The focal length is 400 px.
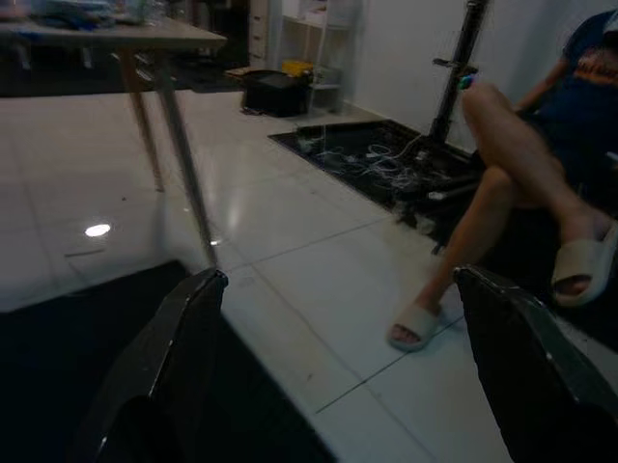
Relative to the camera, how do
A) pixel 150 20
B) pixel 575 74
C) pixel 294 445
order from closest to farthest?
pixel 294 445 < pixel 150 20 < pixel 575 74

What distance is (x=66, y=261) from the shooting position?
1207mm

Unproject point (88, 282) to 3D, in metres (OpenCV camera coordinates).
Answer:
(-0.659, 0.160, 1.148)

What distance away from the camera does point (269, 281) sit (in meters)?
1.22

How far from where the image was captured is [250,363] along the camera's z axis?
953mm

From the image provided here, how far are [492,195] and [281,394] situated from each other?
69.3cm

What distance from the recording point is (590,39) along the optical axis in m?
1.18

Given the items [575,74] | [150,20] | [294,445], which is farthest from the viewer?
[575,74]

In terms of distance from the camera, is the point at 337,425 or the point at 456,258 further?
the point at 456,258

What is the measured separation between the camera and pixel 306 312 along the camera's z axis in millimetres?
1128

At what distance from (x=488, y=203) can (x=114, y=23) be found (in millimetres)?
969

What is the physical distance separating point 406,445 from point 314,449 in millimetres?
200

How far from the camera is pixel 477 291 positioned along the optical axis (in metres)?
0.10

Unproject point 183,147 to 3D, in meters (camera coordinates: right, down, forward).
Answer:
(-0.339, -0.212, 1.031)

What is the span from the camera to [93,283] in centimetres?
114.7

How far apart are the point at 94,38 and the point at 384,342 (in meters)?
0.98

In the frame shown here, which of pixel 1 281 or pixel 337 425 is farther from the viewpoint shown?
pixel 1 281

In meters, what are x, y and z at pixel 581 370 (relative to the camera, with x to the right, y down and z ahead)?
(0.047, 0.025, 0.069)

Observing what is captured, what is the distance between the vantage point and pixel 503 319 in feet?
0.28

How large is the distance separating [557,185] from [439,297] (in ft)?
1.39

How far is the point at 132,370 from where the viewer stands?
0.225ft

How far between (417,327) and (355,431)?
34.1 centimetres
